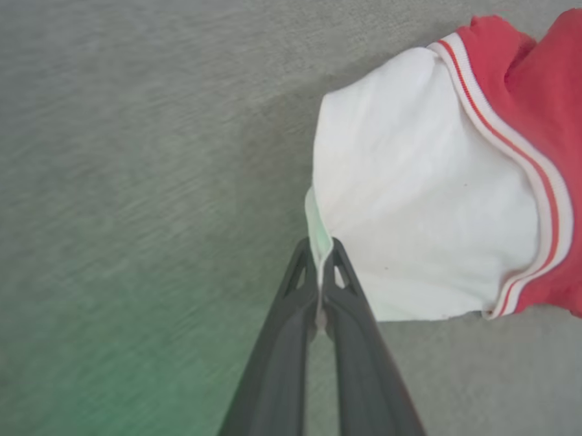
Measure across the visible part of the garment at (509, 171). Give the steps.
True size ≈ 15.9 cm
Endpoints: (507, 23), (512, 313)
Size in the image = sqrt((512 - 507)^2 + (313 - 23)^2) = 290 px
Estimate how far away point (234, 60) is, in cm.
13.3
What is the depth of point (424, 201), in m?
0.136
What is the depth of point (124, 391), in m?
0.094
